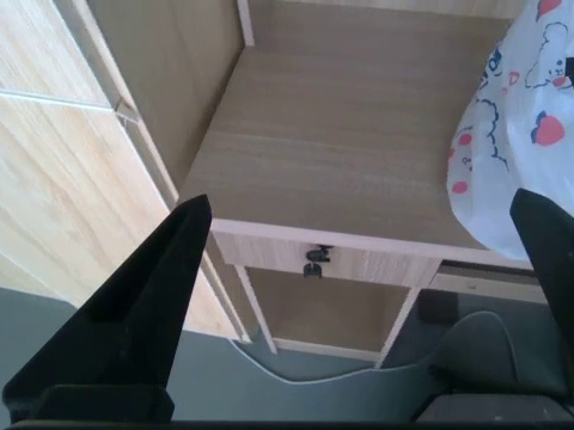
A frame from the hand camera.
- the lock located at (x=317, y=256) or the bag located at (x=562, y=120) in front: The bag.
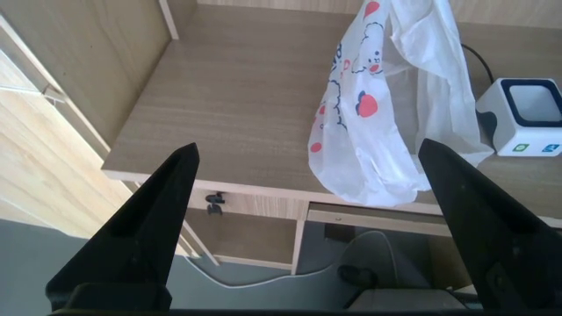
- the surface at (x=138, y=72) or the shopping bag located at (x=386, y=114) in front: The shopping bag located at (x=386, y=114).
